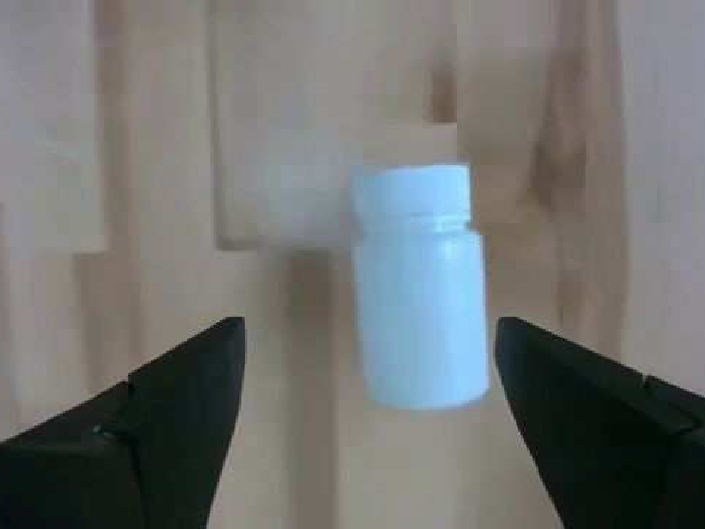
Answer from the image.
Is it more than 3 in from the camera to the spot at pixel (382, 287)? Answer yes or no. yes
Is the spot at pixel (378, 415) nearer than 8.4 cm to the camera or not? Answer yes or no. no
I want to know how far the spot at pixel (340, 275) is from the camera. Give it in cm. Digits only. 17.7
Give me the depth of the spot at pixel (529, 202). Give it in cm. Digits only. 17.0
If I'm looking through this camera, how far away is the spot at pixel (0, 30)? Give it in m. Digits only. 0.176
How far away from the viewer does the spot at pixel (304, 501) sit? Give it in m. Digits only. 0.186
